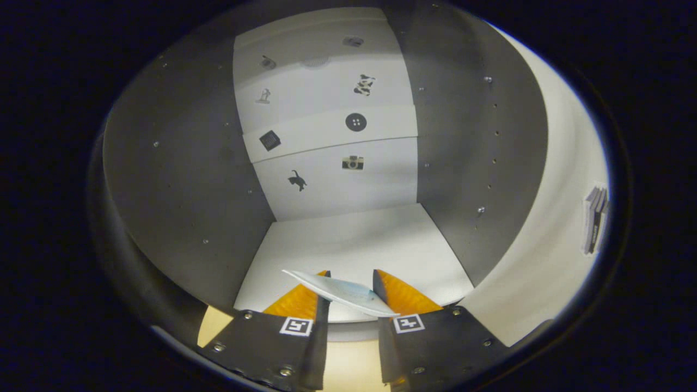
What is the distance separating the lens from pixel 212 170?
216 millimetres

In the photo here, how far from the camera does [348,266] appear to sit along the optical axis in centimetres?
26.8

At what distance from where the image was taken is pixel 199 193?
185 millimetres

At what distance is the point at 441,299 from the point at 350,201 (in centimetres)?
29.8

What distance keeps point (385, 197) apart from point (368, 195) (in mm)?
42

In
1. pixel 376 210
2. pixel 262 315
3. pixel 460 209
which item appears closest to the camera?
pixel 262 315

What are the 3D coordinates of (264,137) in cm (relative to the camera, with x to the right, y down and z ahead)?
(-18.4, -15.8, 31.9)

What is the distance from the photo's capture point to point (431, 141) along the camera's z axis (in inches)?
10.77

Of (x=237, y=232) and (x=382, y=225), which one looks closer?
(x=237, y=232)

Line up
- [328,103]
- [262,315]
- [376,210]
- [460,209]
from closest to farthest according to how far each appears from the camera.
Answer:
[262,315]
[460,209]
[328,103]
[376,210]

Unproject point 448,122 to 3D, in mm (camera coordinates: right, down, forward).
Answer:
(134, -130, 200)

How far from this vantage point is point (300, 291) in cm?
10.3

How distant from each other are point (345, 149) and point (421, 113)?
175 millimetres

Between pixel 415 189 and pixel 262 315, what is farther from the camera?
pixel 415 189

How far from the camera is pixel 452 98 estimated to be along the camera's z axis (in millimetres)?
166

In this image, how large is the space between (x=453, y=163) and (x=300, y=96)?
31.3cm

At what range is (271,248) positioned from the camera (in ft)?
1.035

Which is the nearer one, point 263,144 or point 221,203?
point 221,203

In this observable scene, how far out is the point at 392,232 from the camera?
32.6 cm

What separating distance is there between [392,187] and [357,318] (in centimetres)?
31.3

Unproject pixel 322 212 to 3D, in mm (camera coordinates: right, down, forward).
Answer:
(-71, 26, 419)

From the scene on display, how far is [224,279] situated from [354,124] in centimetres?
39.0

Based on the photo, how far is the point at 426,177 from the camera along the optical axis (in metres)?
0.333
